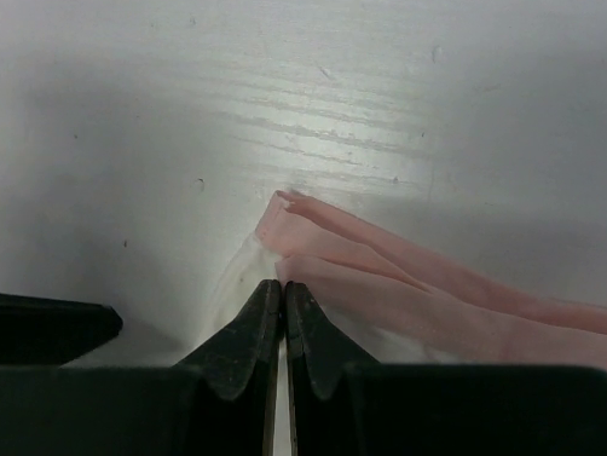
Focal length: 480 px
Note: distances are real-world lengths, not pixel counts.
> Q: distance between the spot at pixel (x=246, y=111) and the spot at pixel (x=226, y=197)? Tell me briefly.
I get 1.1 inches.
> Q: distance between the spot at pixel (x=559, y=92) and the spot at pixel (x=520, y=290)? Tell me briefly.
I get 2.2 inches.
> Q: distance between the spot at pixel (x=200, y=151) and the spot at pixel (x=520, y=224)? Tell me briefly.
I get 4.0 inches.
